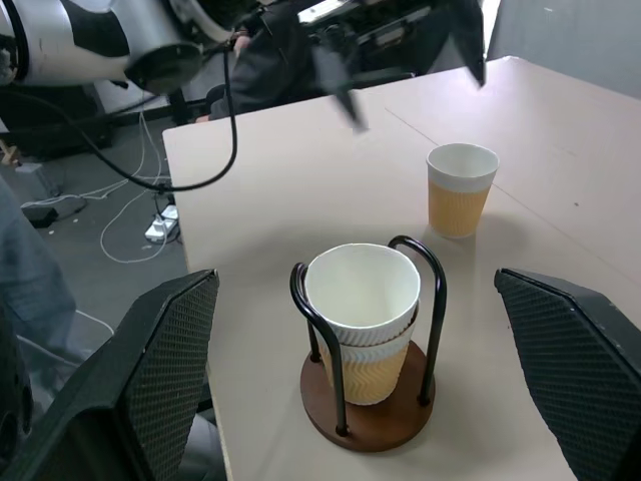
- Checking: how far is the spot at pixel (427,428) from my camera right now? Reply in plain English.
- Maybe 11.2 inches.
- I'd like the distance from the camera to the spot at pixel (347,344). Reply in plain English.
- 8.9 inches from the camera.
- How far do you reckon the spot at pixel (469,64) is from the spot at pixel (613,308)? Reply in plain English.
- My estimate is 10.3 inches.
- What's the z-distance of the spot at pixel (613,308) from the camera? Reply in plain English.
- About 2.9 inches from the camera.
- What's the spatial distance between the spot at pixel (34,59) and the spot at pixel (434,328)? Reply in plain English.
- Close to 13.3 inches.
- The spot at pixel (469,64) — depth? Reply in plain English.
- Estimated at 11.3 inches.
- camera to the spot at pixel (612,268) distance pls
Reply in plain English.
- The depth is 15.4 inches.
- Estimate how far from the lens the spot at pixel (34,59) is. Reply in plain English.
- Depth: 11.2 inches.
